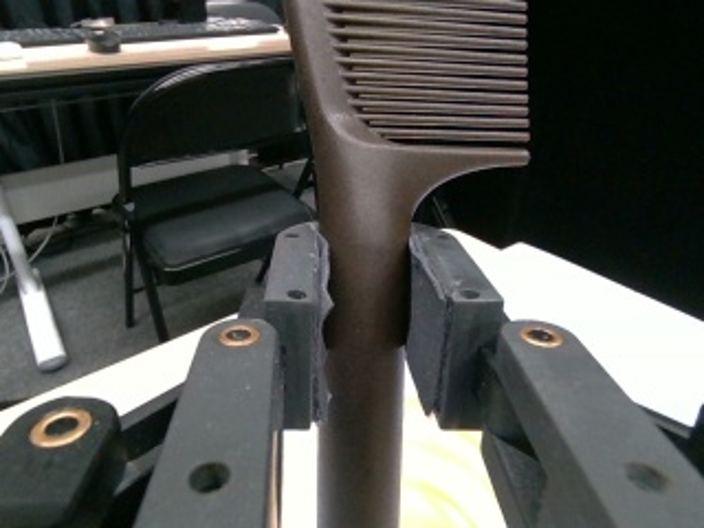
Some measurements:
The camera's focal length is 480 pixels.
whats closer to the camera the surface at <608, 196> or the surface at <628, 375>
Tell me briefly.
The surface at <628, 375>, I think.
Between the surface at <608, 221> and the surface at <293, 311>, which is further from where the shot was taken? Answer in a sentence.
The surface at <608, 221> is deeper.
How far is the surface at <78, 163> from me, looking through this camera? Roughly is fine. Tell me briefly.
Estimated at 1.40 m.
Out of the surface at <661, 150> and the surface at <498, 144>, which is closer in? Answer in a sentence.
I'd say the surface at <498, 144>.
